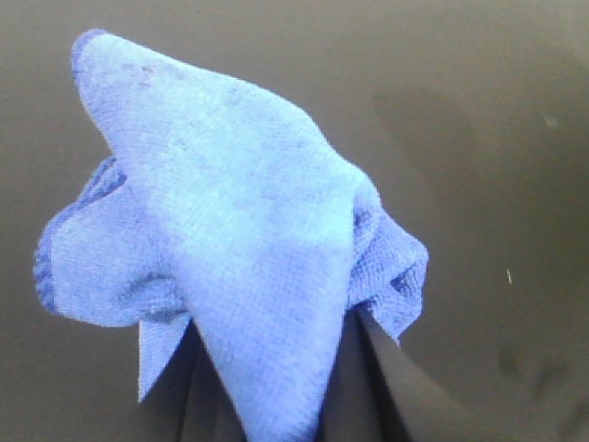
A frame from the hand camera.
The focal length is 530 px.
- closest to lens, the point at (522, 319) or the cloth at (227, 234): cloth at (227, 234)
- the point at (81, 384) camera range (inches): 12
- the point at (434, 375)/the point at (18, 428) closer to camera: point at (18, 428)
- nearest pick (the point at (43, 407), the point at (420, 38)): point at (43, 407)
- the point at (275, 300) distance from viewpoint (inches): 4
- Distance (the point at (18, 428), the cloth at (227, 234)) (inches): 10
